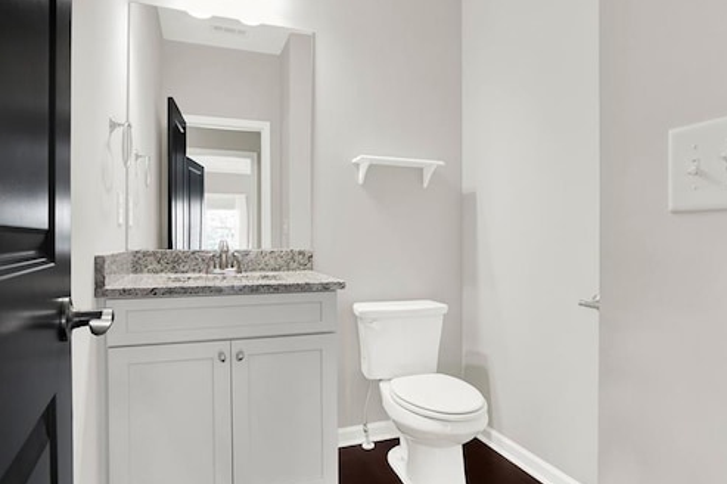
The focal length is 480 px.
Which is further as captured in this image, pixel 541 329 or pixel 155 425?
pixel 541 329

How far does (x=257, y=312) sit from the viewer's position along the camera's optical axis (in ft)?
5.96

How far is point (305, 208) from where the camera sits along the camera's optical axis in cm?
238

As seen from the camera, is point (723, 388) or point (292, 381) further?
point (292, 381)

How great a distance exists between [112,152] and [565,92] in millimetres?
1734

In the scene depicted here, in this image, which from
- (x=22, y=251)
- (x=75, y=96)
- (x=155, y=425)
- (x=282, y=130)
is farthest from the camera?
(x=282, y=130)

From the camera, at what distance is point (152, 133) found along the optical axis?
7.06ft

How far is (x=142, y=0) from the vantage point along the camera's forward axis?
7.04ft

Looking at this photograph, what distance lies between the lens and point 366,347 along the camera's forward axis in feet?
7.44

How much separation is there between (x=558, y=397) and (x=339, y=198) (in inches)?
53.1

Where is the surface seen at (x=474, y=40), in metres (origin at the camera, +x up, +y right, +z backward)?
(1.08, 0.60, -2.55)

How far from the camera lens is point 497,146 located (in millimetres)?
2364

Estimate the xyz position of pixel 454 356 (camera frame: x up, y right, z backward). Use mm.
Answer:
(-629, 506, -2643)

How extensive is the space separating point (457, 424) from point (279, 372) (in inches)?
27.2

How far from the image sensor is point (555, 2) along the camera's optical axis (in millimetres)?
1946

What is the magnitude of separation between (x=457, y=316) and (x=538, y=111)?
1179 mm

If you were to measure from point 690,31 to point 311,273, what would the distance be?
5.99ft

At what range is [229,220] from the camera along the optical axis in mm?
2300

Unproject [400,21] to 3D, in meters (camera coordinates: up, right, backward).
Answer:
(1.18, 0.20, -2.54)

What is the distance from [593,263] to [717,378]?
127 centimetres

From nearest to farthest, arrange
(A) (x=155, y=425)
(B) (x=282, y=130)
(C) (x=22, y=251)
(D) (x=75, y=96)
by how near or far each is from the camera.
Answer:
(C) (x=22, y=251)
(D) (x=75, y=96)
(A) (x=155, y=425)
(B) (x=282, y=130)

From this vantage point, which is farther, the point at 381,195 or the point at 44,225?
the point at 381,195

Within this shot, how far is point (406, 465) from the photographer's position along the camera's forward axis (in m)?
2.09
